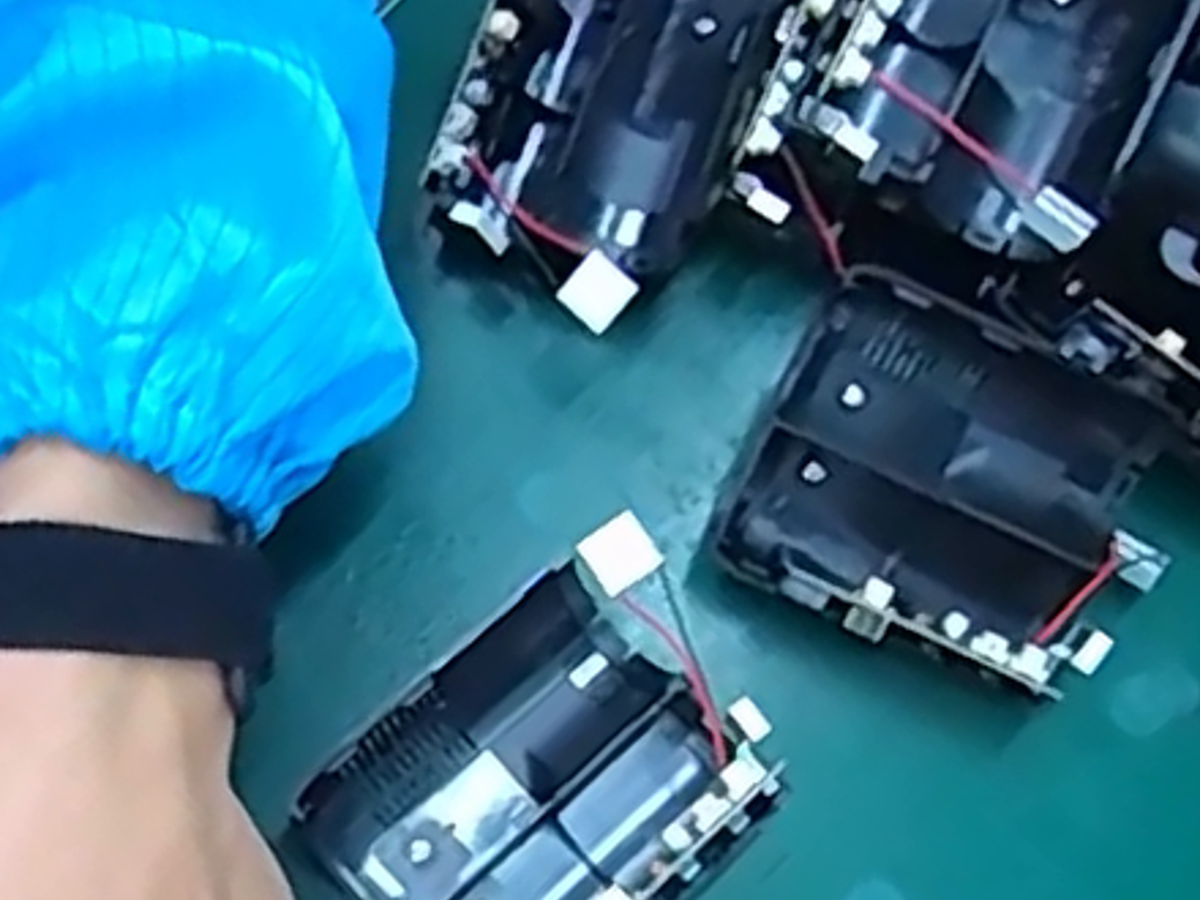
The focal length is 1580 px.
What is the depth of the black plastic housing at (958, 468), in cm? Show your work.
Endpoints: (725, 482), (1111, 646)
Actual span ~ 8.8 cm
Span in pixels = sqrt((1111 - 725)**2 + (646 - 482)**2) = 419 px
Distance from the camera = focal length * actual span / span in pixels = 1580 * 8.8 / 419 = 33.2 cm
